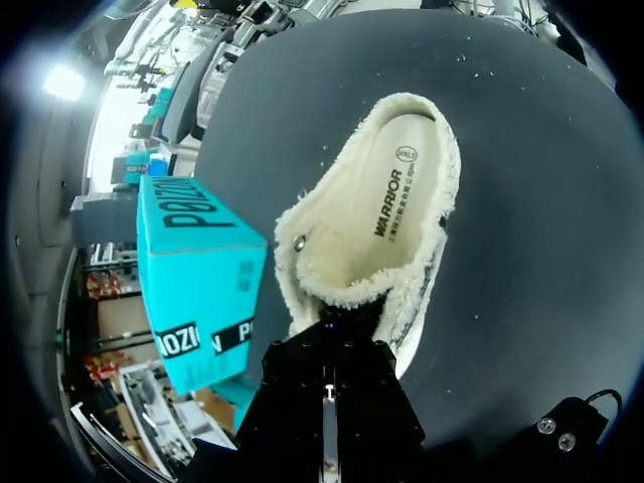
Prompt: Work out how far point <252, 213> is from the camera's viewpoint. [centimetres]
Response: 29 centimetres.

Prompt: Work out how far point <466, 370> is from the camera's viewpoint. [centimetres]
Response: 13 centimetres.

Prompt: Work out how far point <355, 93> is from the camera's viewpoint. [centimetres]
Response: 18 centimetres.

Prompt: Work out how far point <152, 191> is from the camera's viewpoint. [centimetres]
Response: 27 centimetres.

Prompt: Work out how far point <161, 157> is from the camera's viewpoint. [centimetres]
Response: 96 centimetres.

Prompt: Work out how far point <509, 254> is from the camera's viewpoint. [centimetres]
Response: 12 centimetres.

